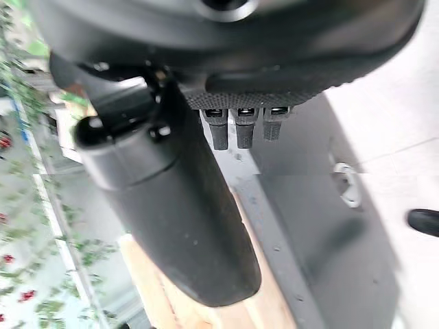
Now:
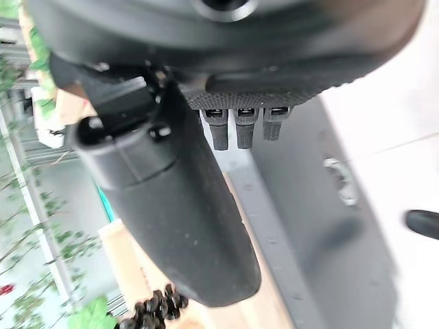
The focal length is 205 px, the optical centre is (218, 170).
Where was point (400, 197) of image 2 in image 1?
[401, 198]
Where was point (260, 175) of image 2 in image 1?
[263, 188]
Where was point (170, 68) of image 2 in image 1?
on the gripper
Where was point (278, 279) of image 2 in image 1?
[283, 282]
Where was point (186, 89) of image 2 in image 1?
on the gripper
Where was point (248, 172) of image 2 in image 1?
[252, 186]
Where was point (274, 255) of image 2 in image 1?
[279, 260]
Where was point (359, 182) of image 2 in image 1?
[361, 184]
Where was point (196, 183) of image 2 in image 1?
on the gripper
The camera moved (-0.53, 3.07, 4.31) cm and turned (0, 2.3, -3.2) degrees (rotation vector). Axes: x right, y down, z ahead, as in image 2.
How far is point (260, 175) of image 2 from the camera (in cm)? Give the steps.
In image 1: (263, 188)
Lens distortion: small
With the camera's turn undone = (263, 188) rotated by (0, -2.3, 3.2) degrees = (253, 190)
Parallax in y = 190 - 175 = 15 px
Pixels from centre = 190 - 170 = 20 px
Depth = (focal length * move down - pixels from centre * move ahead) / parallax = (205 * 3.07 - 20 * 4.31) / 15 = (629.35 - 86.2) / 15 = 543.15 / 15 = 36.2 cm
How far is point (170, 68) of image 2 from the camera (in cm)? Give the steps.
In image 1: it moves with the camera, so can't triangulate
Depth by eye ~ 5.0 cm
